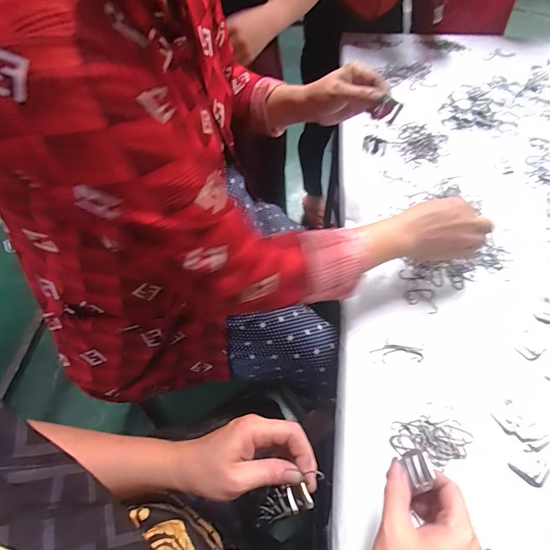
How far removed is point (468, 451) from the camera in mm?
387

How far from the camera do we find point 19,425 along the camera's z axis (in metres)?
0.217

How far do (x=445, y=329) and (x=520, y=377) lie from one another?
0.095 m

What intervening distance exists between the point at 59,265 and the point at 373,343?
1.266 feet

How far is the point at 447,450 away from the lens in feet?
1.272

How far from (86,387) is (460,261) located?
61.1 cm

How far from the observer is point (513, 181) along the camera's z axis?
64.6 centimetres

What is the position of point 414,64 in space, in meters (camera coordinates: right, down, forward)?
(0.344, -0.520, 0.920)

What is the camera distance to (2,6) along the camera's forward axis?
0.691ft

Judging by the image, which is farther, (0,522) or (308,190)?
(308,190)

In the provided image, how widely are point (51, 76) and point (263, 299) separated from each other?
0.235 meters

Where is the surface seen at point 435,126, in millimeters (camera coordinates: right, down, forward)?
(326, -299, 754)

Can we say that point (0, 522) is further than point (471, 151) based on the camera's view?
No

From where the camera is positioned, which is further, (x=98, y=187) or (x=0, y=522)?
(x=98, y=187)

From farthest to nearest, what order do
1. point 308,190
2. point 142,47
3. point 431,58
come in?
point 308,190
point 431,58
point 142,47

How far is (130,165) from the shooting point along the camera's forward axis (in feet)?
0.838

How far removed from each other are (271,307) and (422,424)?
209mm

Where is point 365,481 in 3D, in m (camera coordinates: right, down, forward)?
(0.091, 0.209, 0.375)

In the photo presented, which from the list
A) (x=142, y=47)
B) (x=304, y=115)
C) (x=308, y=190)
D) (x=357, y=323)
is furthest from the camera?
(x=308, y=190)

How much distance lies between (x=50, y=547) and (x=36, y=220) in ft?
0.939

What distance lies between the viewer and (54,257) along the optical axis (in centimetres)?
42.5

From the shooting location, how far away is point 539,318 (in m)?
0.479

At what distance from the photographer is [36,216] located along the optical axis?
367mm
